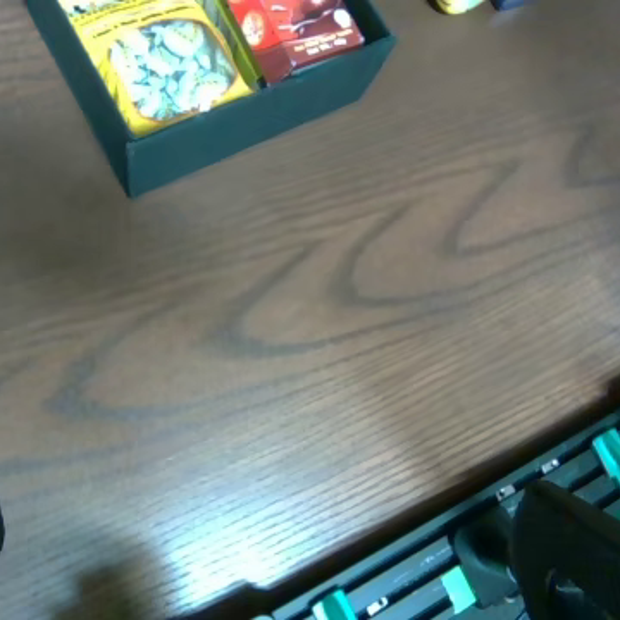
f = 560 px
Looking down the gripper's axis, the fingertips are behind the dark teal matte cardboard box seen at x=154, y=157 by 0.295 m.
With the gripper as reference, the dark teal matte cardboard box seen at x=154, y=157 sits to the left.
